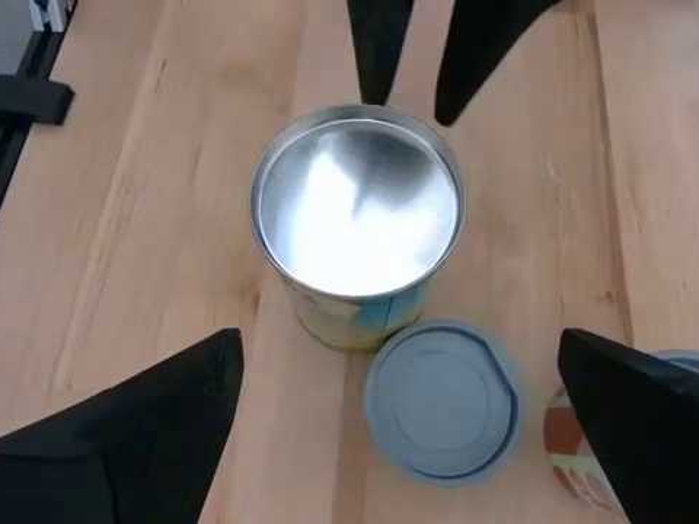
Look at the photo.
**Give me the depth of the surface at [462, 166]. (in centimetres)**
Approximately 26.1 cm.

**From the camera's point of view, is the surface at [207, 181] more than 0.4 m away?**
No

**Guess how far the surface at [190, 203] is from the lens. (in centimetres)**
The depth is 25.6 cm.

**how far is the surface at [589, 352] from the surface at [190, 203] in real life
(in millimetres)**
Roughly 217 mm in a straight line.

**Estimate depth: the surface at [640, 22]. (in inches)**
Roughly 11.6 in.

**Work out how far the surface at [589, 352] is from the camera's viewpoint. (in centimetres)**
The depth is 9.3 cm.

